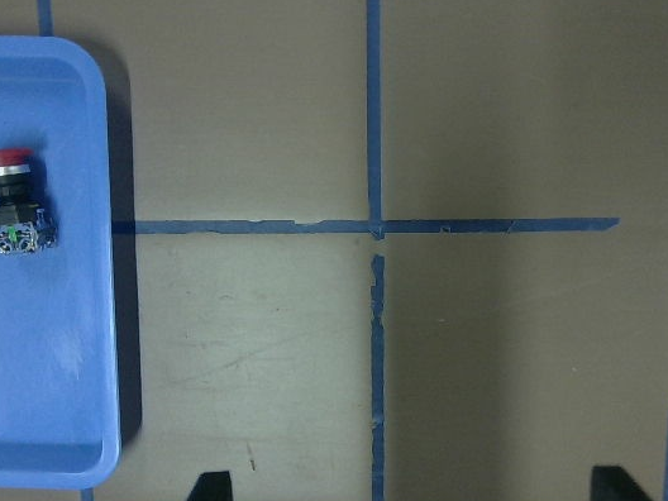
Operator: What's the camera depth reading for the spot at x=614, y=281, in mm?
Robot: 446
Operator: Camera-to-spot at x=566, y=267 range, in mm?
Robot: 447
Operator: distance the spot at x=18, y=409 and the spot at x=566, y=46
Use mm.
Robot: 508
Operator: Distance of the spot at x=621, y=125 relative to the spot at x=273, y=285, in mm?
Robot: 289
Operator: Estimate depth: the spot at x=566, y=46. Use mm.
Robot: 427
